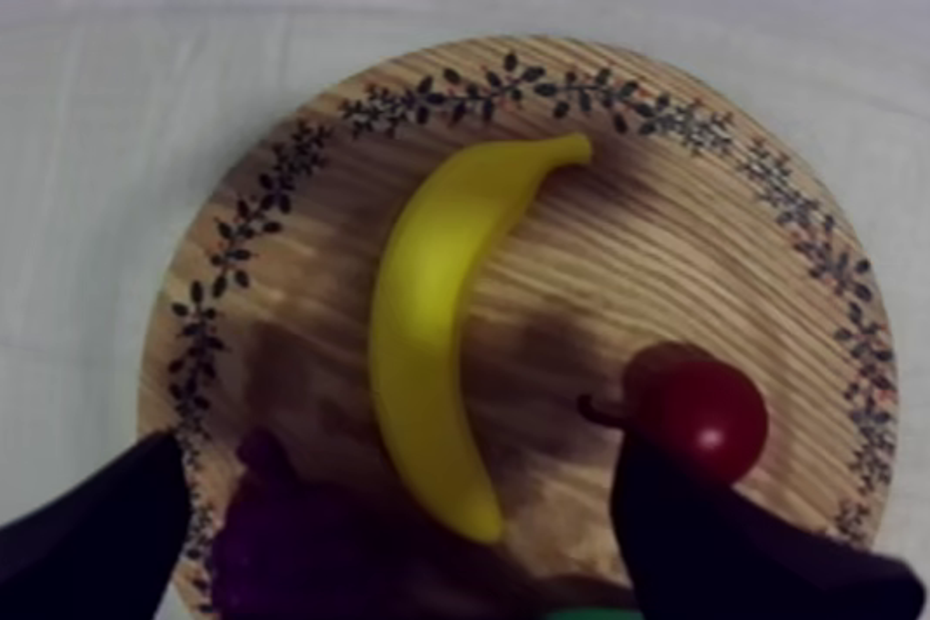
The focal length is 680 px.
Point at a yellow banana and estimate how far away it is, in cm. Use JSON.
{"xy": [432, 331], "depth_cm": 21.9}
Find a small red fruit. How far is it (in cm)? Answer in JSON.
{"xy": [700, 418], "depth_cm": 20.4}
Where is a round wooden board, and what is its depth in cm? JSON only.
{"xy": [295, 262], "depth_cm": 25.6}
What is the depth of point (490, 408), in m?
0.25
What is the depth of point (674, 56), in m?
0.24
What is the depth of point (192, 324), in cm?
25.8
